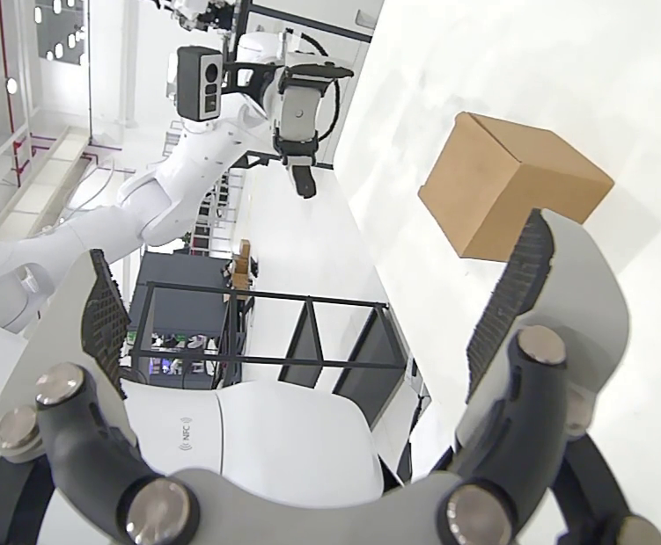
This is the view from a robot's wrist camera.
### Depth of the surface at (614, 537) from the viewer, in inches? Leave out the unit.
2.7

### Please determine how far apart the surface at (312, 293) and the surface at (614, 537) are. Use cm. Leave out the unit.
295.2

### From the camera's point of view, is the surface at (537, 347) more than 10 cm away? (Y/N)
N

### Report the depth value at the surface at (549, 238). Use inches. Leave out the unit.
3.7

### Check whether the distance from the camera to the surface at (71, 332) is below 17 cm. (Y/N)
Y

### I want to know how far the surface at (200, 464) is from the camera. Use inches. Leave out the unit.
17.6

